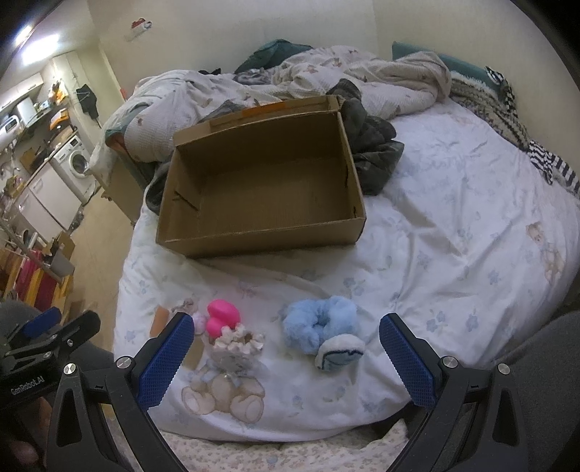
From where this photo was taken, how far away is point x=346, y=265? 30.4 centimetres
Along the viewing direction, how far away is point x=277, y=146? 35.8 centimetres
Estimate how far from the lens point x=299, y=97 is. 47.8 centimetres
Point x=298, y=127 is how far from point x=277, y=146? 5.9 centimetres
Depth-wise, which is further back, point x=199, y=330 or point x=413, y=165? Point x=413, y=165
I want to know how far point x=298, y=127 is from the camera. 31.2 centimetres
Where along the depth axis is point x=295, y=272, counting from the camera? 31.1 centimetres
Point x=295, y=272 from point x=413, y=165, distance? 33.8 centimetres
